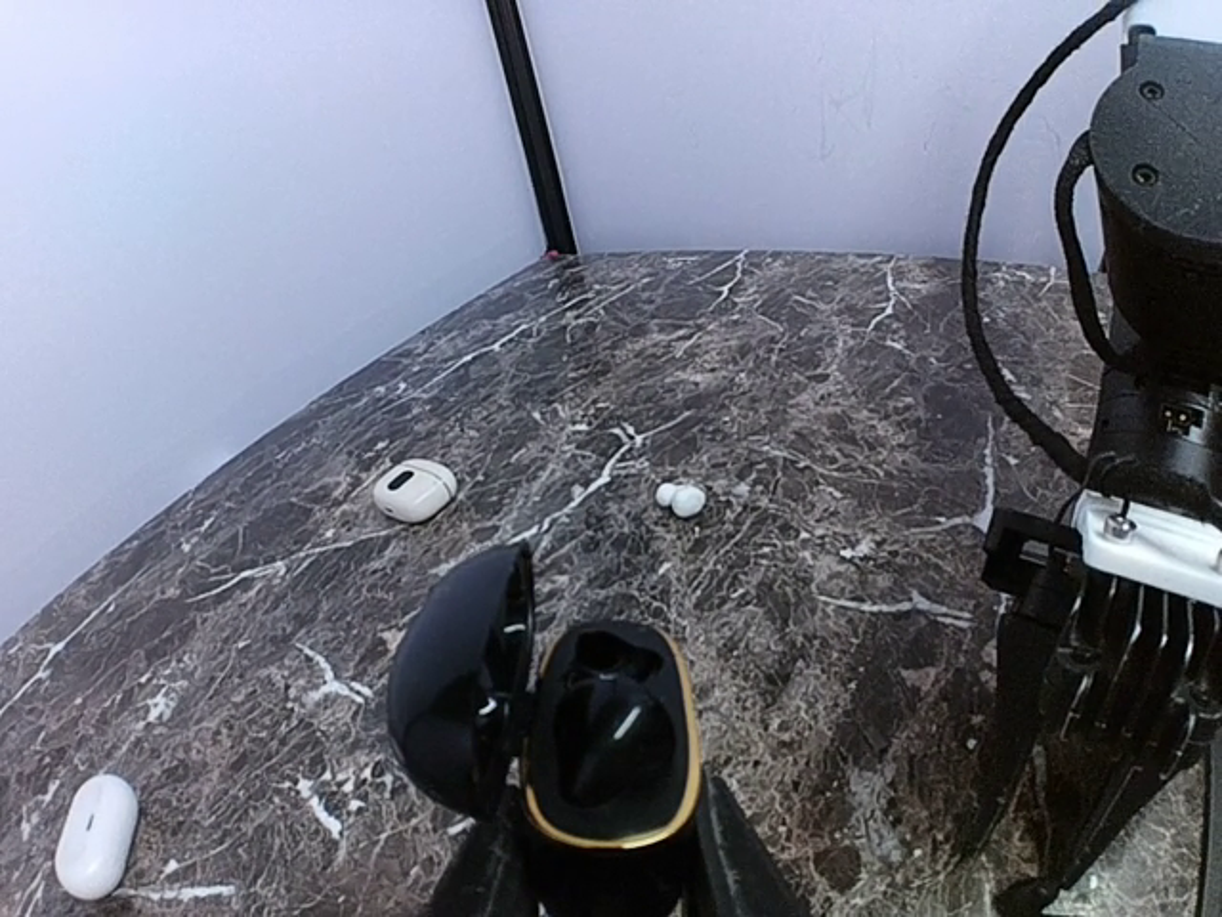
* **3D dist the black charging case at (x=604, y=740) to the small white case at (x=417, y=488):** 33.3cm
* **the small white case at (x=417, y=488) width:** 4.4cm
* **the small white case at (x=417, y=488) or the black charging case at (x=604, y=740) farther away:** the small white case
